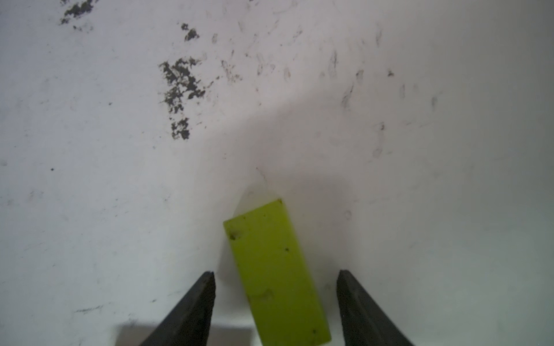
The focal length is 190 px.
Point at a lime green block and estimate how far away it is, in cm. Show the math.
Location: (278, 282)
Edges: (245, 291), (307, 269)
Span in the image = √((307 - 245)² + (291 - 269)²) = 66 px
Physical span ≈ 2.9 cm
Distance from the camera = focal length · physical span / span in the image = 190 · 2.9 / 66 = 8.3 cm
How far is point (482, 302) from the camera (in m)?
0.091
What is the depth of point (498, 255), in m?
0.092
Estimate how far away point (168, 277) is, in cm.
10.5
